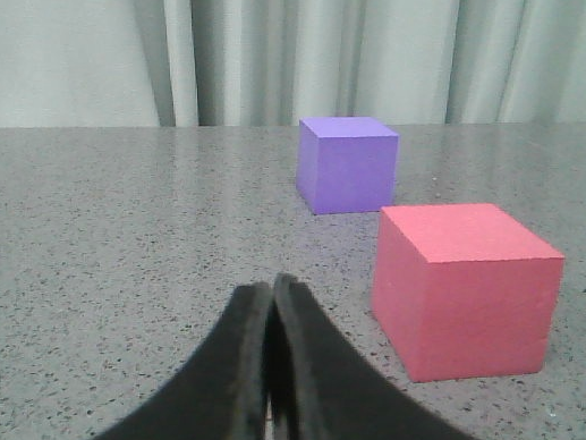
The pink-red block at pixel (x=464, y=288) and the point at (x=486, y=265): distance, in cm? It's about 1.3 centimeters.
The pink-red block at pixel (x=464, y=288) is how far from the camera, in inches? Looks like 9.2 inches.
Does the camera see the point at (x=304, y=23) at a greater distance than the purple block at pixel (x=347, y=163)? Yes.
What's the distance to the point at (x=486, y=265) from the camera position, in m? Looks like 0.231 meters.
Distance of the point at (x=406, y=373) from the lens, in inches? 10.0 inches, roughly.
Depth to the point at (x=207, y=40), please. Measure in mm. About 630 millimeters from the camera.
